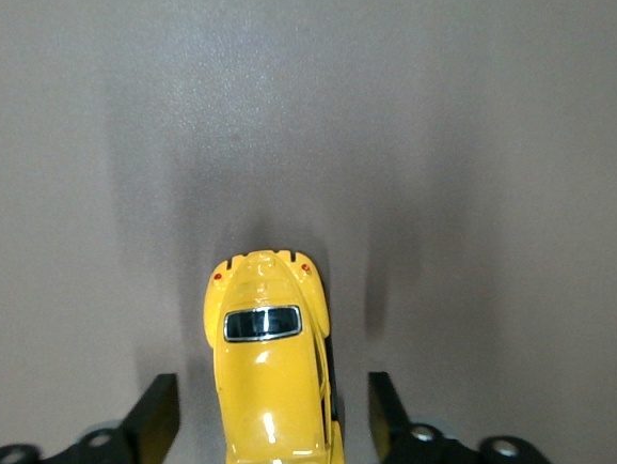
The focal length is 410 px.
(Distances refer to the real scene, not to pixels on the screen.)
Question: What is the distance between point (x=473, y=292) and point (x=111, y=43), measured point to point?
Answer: Around 179 millimeters.

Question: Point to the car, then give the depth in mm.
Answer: (x=273, y=377), 142 millimeters

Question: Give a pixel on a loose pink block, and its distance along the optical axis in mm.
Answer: Not in view.

